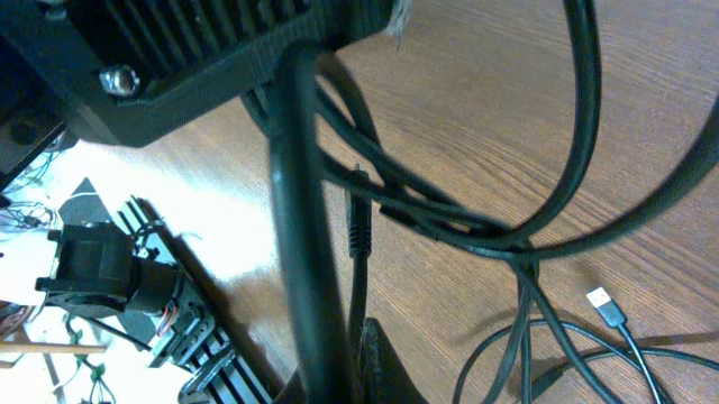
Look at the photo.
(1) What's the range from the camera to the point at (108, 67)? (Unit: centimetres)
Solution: 8.0 cm
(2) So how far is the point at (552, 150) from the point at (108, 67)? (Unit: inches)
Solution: 15.5 in
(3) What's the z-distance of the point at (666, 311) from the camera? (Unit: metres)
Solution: 0.295 m
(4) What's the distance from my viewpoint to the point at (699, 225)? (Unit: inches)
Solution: 12.1 in
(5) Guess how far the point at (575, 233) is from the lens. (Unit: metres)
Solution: 0.340 m
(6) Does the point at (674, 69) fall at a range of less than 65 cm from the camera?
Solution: yes
